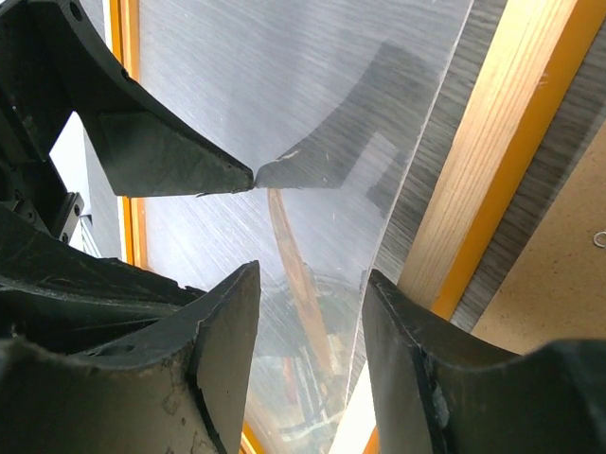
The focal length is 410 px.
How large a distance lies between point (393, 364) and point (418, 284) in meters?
0.051

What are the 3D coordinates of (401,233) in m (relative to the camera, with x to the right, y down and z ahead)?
(0.038, 0.002, 0.157)

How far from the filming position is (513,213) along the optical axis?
4.72 inches

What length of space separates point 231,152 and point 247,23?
73 millimetres

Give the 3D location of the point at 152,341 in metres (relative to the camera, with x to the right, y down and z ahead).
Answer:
(-0.029, 0.022, 0.080)

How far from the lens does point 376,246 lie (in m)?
0.169

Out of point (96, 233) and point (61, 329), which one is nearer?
point (61, 329)

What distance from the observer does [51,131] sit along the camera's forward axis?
6.78 inches

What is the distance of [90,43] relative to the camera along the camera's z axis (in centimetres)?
17.7

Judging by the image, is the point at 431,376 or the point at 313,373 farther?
the point at 313,373

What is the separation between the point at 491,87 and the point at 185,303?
0.115 m

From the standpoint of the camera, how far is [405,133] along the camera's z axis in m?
0.145

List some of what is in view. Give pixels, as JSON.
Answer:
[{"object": "clear sheet", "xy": [319, 95]}]

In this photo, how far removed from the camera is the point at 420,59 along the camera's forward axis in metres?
0.133

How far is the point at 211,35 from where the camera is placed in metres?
0.236

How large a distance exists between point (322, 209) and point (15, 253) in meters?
0.119

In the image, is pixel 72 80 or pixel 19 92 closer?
pixel 19 92

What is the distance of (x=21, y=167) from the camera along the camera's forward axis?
172mm
